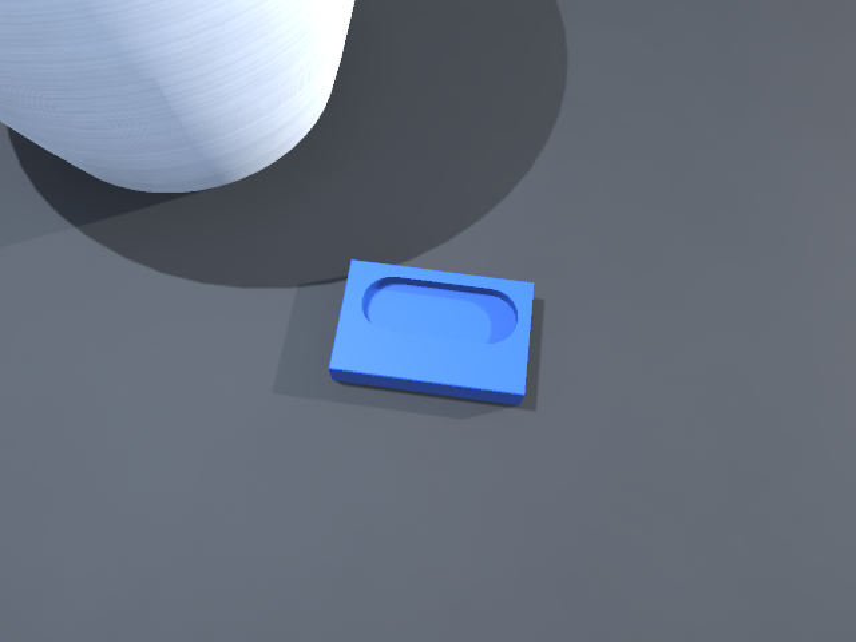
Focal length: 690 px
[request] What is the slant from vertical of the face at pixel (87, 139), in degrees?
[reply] 14
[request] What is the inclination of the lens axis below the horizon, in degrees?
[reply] 66
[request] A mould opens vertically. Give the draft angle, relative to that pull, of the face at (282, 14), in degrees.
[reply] 9
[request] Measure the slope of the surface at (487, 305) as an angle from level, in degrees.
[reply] 0
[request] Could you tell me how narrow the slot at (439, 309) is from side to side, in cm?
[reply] 3
